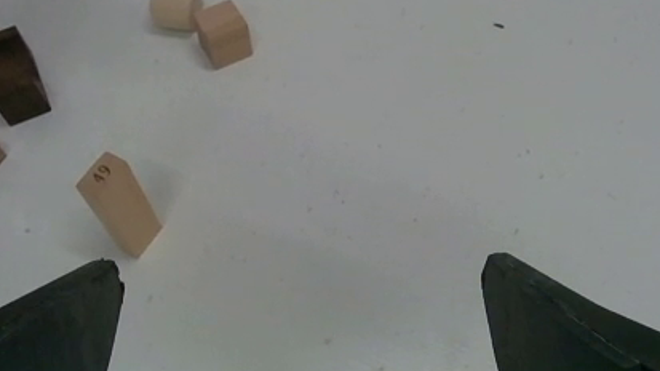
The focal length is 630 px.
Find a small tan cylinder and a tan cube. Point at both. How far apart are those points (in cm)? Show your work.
Small tan cylinder: at (171, 3), depth ≈ 44.6 cm
Tan cube: at (221, 27), depth ≈ 42.6 cm
Difference across the image ≈ 4.4 cm
Depth difference = 44.6 − 42.6 = 2.0 cm
Total distance = √(difference across the image² + depth difference²) = √(4.4² + 2.0²) = 4.8 cm
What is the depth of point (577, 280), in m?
0.360
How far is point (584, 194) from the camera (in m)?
0.388
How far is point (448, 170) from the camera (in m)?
0.399
